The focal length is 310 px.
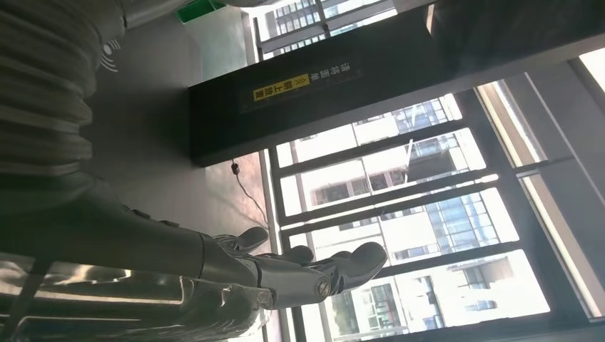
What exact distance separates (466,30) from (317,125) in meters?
0.245

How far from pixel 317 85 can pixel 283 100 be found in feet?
0.181

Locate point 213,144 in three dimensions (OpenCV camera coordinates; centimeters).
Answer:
(-13.5, -4.7, 47.2)

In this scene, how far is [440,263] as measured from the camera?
2.579 meters

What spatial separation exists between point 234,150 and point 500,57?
388mm

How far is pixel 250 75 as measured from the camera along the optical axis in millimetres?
499

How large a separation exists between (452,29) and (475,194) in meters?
2.586

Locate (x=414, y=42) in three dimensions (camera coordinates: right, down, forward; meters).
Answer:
(0.164, -0.192, 0.441)

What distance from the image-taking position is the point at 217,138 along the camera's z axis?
47.3 cm

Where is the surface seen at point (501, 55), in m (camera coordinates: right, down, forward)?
(0.263, -0.158, 0.400)

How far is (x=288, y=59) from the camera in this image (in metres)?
0.490

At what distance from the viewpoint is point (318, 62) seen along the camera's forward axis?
1.550 ft

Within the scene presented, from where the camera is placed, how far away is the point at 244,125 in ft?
1.535

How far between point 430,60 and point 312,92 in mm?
171

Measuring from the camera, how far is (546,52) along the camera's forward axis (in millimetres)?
392

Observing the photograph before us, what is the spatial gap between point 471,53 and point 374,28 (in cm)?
14.4

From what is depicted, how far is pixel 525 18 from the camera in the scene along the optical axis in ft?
1.338

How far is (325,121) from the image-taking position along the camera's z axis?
44.1cm
